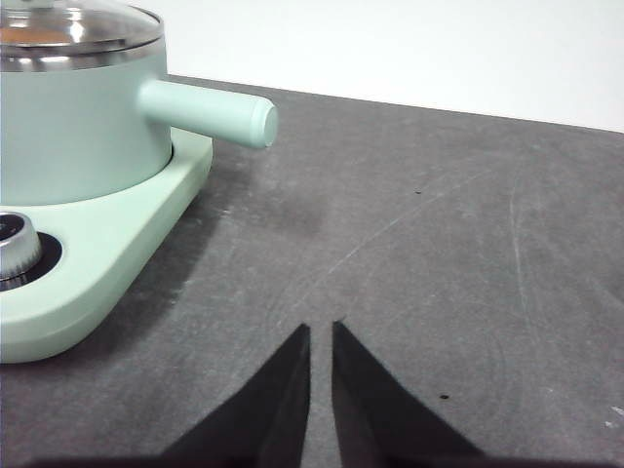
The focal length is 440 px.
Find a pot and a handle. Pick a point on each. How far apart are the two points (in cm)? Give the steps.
Pot: at (92, 107), depth ≈ 25.2 cm
Handle: at (244, 119), depth ≈ 26.1 cm
Offset across the image ≈ 8.5 cm
Depth offset = 26.1 - 25.2 = 0.9 cm
Distance = √(offset across the image² + depth offset²) = √(8.5² + 0.9²) = 8.5 cm
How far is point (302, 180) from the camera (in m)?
0.450
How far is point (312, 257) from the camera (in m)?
0.345
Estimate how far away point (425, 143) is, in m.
0.571
